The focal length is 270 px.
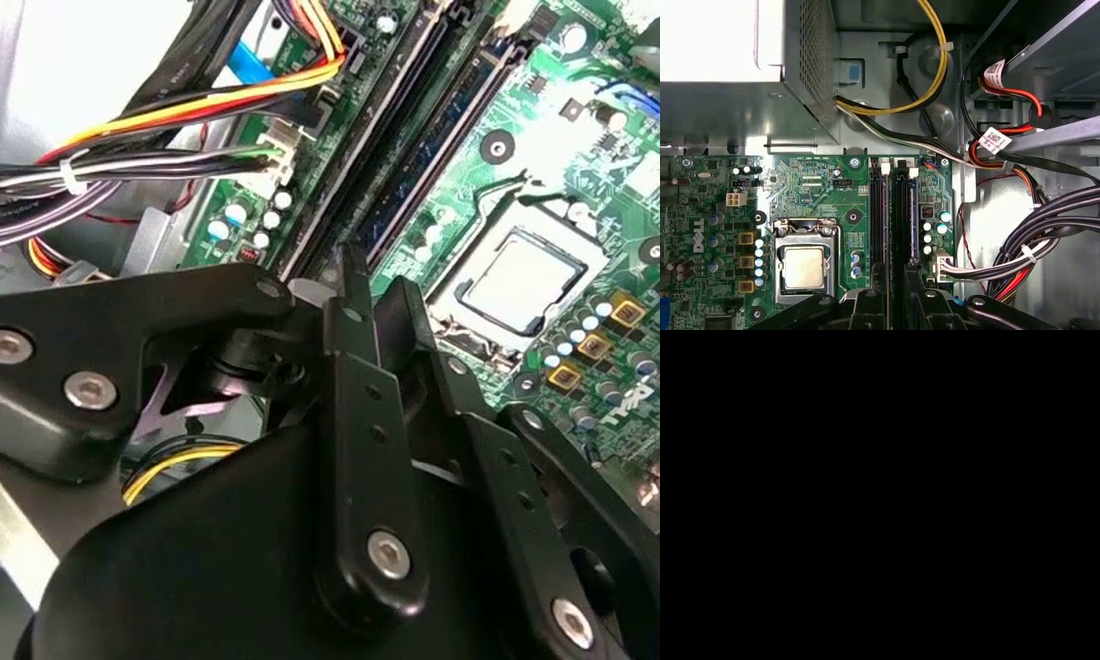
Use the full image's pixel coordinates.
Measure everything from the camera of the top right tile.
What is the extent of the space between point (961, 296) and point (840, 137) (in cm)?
16.9

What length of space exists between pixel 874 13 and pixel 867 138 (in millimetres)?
97

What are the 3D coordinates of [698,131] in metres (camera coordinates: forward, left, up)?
(0.160, 0.107, 0.022)

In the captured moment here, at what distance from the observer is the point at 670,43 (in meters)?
0.077

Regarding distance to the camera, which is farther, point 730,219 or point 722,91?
point 730,219

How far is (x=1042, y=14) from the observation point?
0.442ft

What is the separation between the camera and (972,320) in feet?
0.331

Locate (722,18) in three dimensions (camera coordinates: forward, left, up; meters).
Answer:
(0.078, 0.045, 0.043)

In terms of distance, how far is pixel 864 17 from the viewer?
216 mm

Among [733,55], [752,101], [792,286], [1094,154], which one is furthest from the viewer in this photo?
[792,286]

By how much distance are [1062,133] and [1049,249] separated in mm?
86

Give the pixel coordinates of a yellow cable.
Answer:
(943, 63)

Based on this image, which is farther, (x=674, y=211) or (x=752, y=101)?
(x=674, y=211)

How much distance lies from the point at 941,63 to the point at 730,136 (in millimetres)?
144

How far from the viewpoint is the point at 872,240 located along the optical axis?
0.214 m

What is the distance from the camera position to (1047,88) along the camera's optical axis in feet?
0.658

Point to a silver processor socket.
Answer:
(804,264)

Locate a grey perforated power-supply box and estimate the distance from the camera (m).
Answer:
(743,90), 0.086 m

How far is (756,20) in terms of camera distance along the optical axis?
0.256 ft

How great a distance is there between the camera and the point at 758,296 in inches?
8.38
